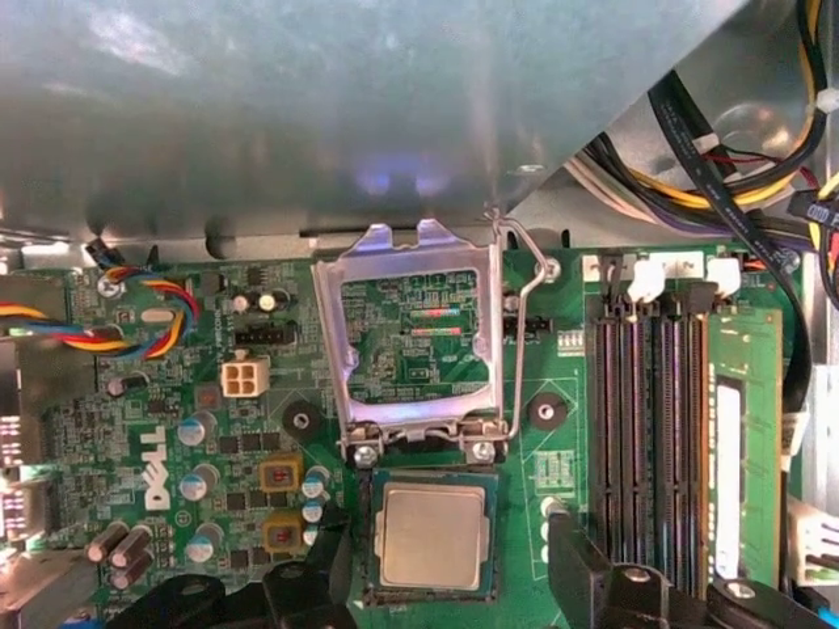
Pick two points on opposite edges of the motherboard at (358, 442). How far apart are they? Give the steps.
Actual span ≈ 20.8 cm
Edges: (28, 453), (777, 430)
Apparent span = √((777 - 28)² + (453 - 430)²) = 749 px
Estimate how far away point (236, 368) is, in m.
0.152
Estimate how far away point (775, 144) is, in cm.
16.9
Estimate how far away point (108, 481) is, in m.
0.161
